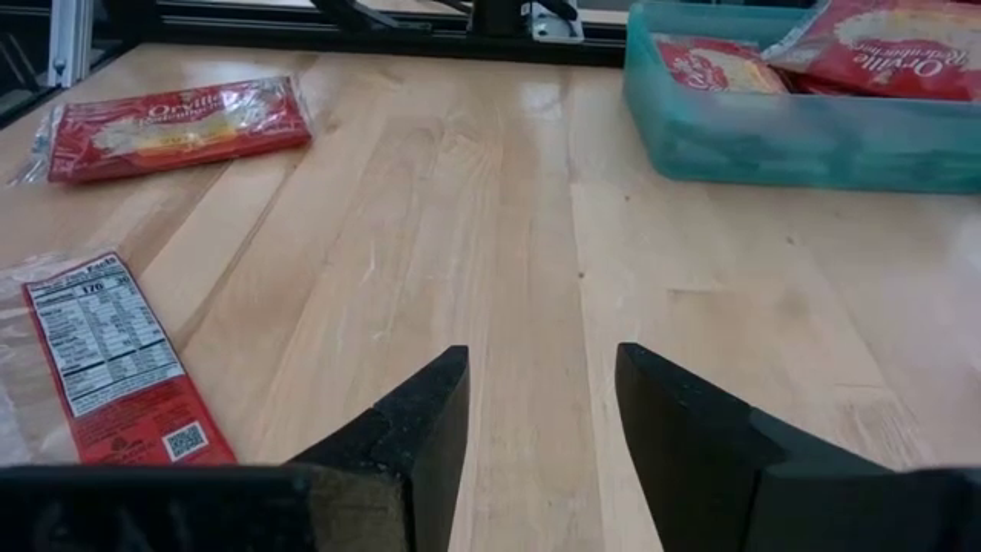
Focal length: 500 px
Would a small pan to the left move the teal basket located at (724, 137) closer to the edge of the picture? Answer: Yes
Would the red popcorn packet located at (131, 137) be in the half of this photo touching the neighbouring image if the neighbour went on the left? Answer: Yes
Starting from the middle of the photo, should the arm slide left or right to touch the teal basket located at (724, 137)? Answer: Right
